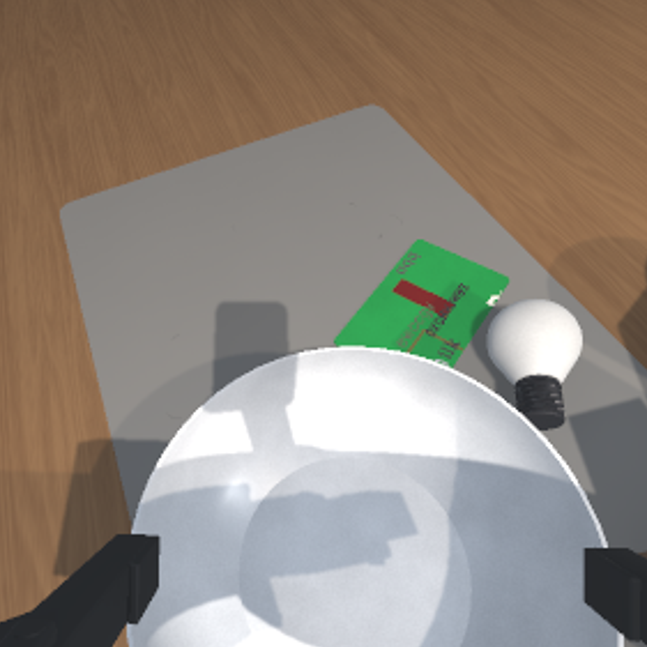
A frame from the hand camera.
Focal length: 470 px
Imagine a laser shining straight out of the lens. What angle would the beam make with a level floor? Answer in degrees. 54 degrees
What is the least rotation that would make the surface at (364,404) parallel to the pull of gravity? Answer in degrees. 39 degrees
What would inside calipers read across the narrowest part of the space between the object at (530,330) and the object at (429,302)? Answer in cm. 1.1cm
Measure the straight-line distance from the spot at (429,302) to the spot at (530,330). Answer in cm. 6.0cm
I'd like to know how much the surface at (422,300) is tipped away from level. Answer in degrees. 0 degrees
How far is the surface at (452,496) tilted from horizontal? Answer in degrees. 33 degrees
